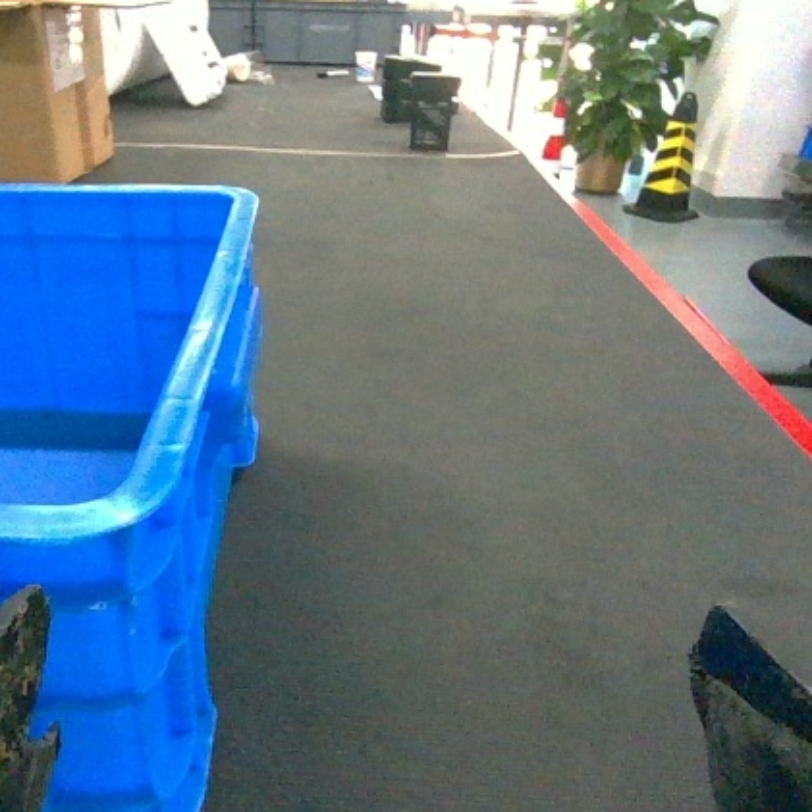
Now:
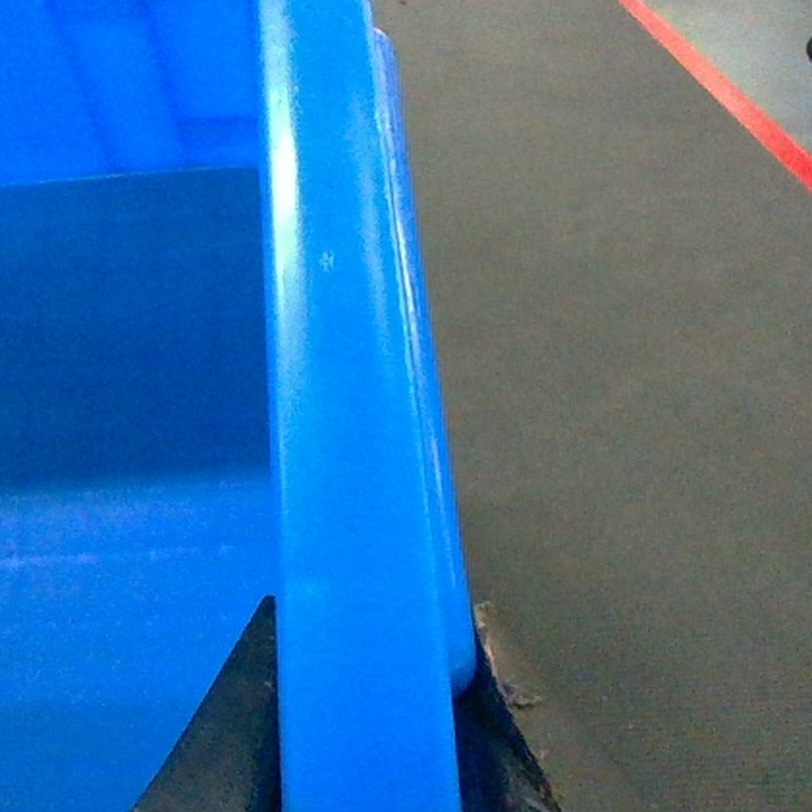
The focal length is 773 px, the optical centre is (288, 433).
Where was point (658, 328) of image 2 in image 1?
[533, 384]
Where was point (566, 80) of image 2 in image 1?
[512, 244]
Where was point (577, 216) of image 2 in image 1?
[495, 320]
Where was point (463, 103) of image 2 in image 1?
[429, 249]
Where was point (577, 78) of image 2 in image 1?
[522, 244]
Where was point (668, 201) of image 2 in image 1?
[566, 318]
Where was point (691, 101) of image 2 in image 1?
[604, 265]
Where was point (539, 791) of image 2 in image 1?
on the gripper
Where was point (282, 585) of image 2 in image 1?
moved
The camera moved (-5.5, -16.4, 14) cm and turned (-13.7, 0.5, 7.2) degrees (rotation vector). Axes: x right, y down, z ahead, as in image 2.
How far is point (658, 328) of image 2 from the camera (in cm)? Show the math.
In image 1: (533, 384)
Lens distortion: small
Without the rotation = (533, 384) rotated by (13.7, -0.5, -7.2) degrees = (517, 161)
Shift in y = 161 - 328 = -167 px
Pixels from centre = 161 - 433 = -272 px
Depth = (focal length * move down - pixels from centre * move ahead) / shift = (773 * (-16.4) - (-272) * 14) / (-167) = (-12677.2 - (-3808)) / (-167) = -8869.2 / (-167) = 53.1 cm
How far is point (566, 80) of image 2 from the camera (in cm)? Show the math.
In image 1: (512, 244)
Lens distortion: small
Without the rotation = (512, 244) rotated by (13.7, -0.5, -7.2) degrees = (486, 3)
Shift in x = 486 - 566 = -80 px
Pixels from centre = 486 - 288 = 198 px
Depth = (focal length * move right - pixels from centre * move ahead) / shift = (773 * (-5.5) - 198 * 14) / (-80) = (-4251.5 - 2772) / (-80) = -7023.5 / (-80) = 87.8 cm
